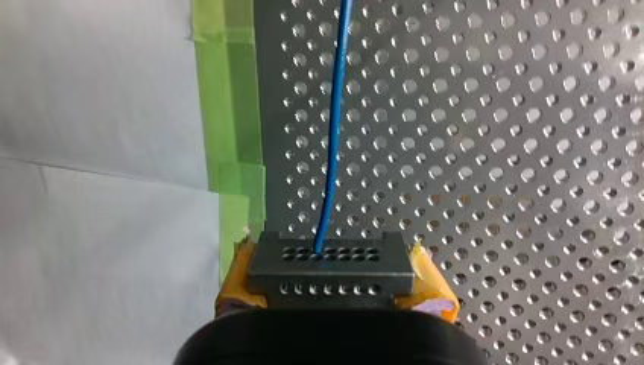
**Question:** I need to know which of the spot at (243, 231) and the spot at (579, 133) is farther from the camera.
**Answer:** spot at (243, 231)

